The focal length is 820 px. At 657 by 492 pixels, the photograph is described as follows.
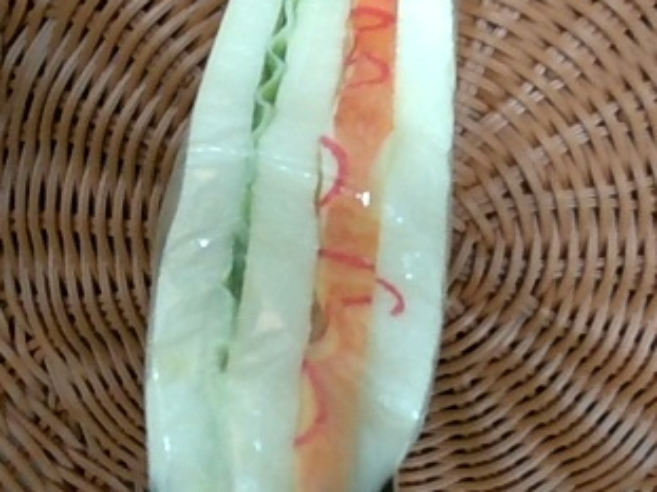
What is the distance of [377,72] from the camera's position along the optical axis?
0.514ft

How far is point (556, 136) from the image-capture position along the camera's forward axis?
0.205 m

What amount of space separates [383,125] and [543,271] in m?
0.084

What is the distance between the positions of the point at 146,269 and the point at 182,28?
0.211 feet

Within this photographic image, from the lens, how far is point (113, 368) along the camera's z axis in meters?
0.233

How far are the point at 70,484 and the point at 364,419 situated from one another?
0.451 feet

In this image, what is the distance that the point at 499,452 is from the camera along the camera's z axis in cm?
23.1

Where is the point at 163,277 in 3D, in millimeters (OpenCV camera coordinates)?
(-28, 5, 141)

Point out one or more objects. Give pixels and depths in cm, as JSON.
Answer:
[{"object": "sandwich", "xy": [307, 313], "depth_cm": 13.7}]

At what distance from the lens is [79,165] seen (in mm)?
217

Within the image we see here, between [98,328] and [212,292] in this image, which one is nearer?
[212,292]

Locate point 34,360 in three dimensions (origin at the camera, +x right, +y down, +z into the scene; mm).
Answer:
(-83, 32, 236)

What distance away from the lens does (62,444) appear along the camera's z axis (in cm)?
23.9

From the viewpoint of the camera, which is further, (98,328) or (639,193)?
(98,328)

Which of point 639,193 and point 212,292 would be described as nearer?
point 212,292

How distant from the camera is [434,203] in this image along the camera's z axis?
0.147 metres

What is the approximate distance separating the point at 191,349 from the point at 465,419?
0.116 m

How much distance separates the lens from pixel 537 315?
0.218 metres
